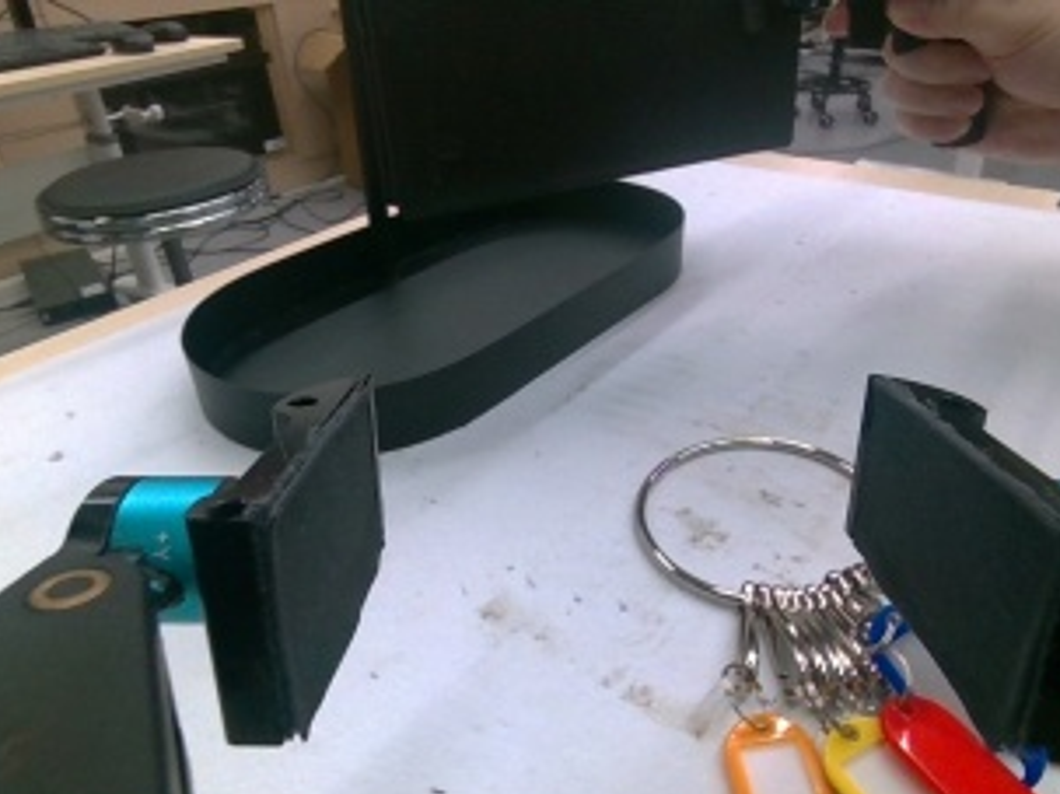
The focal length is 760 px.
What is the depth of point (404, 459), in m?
0.298
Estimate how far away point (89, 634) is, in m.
0.060
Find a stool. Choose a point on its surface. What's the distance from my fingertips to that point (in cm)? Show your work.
Where the fingertips would meet: at (614, 470), depth ≈ 11.4 cm
Stool: at (138, 201), depth ≈ 102.5 cm
Ahead = object depth - fingertip depth = 102.5 - 11.4 = 91.1 cm
Right of the fingertips ≈ -56.8 cm
Down from the fingertips ≈ -30.5 cm
Straight-line distance = √(ahead² + right² + down²) = √(91.1² + (-56.8)² + (-30.5)²) = 111.6 cm
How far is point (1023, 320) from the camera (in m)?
0.372
